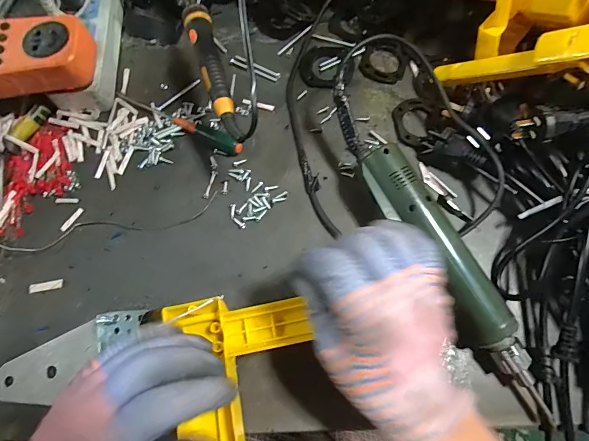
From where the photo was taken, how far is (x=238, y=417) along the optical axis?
0.255 metres

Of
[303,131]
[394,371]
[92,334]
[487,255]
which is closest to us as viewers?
[394,371]

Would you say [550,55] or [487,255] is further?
[487,255]

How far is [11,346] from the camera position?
0.956ft

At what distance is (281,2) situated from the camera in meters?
0.418

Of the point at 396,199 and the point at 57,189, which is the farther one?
the point at 57,189

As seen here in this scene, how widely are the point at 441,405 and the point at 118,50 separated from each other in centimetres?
46.2

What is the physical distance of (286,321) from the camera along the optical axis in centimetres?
27.4

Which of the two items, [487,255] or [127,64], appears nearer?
[487,255]

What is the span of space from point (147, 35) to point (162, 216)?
23.0 centimetres

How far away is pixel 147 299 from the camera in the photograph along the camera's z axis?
300mm

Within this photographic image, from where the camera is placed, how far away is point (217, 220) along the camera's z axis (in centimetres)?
32.5

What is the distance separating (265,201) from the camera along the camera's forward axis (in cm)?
33.2

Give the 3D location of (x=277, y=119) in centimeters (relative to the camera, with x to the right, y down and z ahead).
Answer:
(-1.8, -10.8, 36.5)

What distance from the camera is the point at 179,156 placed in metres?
0.348

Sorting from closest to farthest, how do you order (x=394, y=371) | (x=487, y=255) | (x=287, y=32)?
(x=394, y=371), (x=487, y=255), (x=287, y=32)

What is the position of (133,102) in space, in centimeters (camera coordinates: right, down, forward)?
(-17.7, -12.9, 37.2)

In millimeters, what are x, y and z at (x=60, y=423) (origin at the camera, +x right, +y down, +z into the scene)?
(-129, 112, 187)

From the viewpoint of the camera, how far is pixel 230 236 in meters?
0.321

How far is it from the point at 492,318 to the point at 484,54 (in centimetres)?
26.2

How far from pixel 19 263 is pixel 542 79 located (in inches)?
19.71

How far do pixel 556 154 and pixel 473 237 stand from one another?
97 millimetres

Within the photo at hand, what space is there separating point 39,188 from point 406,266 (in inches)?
13.52
